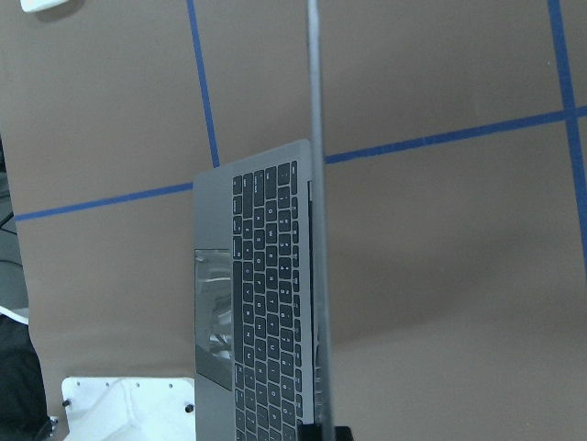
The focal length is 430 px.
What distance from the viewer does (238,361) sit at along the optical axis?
0.385 meters

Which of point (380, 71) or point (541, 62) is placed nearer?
point (541, 62)

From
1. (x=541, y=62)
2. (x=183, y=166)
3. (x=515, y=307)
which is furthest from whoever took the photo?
(x=183, y=166)

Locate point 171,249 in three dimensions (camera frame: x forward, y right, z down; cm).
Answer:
(59.8, -17.1, 3.8)

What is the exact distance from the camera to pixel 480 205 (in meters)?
0.439

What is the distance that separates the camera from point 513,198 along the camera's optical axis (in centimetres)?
42.7

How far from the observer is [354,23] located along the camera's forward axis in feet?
1.555

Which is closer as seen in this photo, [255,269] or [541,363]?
[255,269]

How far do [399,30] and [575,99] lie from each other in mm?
186

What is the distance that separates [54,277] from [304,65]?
52.5cm

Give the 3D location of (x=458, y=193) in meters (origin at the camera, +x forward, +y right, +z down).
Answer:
(0.446, 0.172, -0.030)

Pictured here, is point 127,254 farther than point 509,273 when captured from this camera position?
Yes

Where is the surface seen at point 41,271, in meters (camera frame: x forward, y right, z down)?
(0.706, -0.418, 0.082)

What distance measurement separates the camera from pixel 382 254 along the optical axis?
0.481 metres

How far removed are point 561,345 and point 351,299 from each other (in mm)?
215

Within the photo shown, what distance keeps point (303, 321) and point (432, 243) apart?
8.55 inches

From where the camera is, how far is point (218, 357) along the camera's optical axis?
424mm

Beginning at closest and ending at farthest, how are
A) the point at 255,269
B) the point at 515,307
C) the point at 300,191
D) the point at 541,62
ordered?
the point at 300,191 < the point at 255,269 < the point at 541,62 < the point at 515,307

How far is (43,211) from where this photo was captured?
0.677 meters

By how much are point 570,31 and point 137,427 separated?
28.51 inches

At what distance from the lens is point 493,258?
438mm

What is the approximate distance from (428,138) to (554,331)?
0.231m

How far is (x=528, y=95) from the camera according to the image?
41.4 centimetres
